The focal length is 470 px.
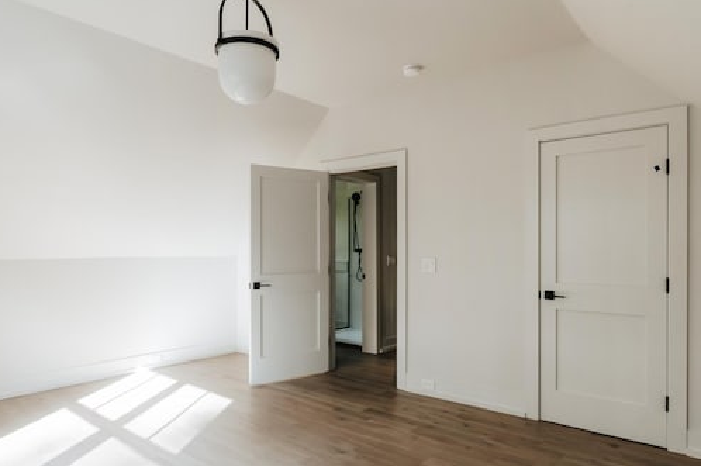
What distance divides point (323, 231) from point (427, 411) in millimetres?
2022

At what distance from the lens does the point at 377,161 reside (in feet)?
14.6

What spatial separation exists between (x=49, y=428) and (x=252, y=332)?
5.56 feet

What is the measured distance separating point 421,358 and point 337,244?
315cm

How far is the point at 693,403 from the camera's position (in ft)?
9.69

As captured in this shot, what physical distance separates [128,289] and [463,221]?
347 cm

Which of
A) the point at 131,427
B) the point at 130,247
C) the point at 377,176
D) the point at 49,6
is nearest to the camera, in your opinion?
the point at 49,6

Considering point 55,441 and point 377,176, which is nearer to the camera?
point 55,441

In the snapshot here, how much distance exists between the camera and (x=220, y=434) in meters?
3.16

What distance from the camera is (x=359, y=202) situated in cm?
669

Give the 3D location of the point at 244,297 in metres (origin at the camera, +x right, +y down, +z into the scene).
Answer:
(-1.34, 0.82, 5.81)

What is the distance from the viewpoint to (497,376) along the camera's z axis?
3.71 meters

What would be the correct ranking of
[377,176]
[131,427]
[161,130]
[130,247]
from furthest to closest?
[377,176] → [130,247] → [161,130] → [131,427]

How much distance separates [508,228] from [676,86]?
4.40 feet

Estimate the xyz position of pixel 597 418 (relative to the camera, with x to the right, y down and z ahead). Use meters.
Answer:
(1.71, 1.29, 3.29)

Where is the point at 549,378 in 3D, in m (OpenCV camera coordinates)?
(1.46, 1.07, 3.48)

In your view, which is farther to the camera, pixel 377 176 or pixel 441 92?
pixel 377 176

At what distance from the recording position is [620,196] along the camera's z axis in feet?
10.6

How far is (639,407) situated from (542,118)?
2.08 meters

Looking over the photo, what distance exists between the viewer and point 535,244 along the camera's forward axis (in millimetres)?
3537

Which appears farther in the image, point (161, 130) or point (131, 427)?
point (161, 130)

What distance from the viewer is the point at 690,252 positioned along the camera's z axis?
2990 millimetres

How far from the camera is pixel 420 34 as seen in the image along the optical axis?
318cm
